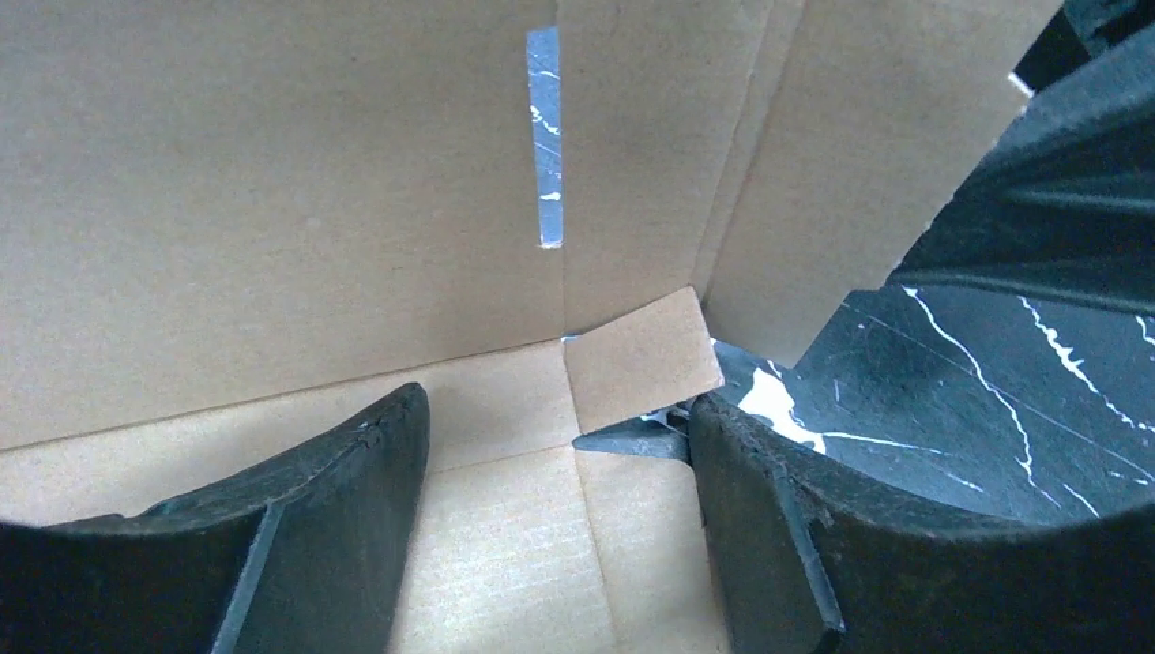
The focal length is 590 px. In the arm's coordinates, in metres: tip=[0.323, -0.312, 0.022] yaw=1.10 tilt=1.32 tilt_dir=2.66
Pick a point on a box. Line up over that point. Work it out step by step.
Box: pixel (278, 258)
Where the gripper would land: (557, 402)
Error right in the image ≈ -0.049 m
Error up in the image ≈ 0.006 m
Image right, in the arm's axes = (cos(yaw), sin(yaw)) = (cos(1.10), sin(1.10)) = (0.454, 0.891)
Image up, in the arm's axes = (-sin(yaw), cos(yaw)) = (-0.891, 0.454)
Move = error right × image right + error up × image up = -0.049 × (0.454, 0.891) + 0.006 × (-0.891, 0.454) = (-0.028, -0.041) m
Goal = tip + move = (0.323, -0.312) + (-0.028, -0.041) = (0.295, -0.353) m
Distance to move = √((-0.028)² + (-0.041)²) = 0.050 m
Lined up to begin with (within 0.02 m)? 0.050 ≥ 0.02, so no
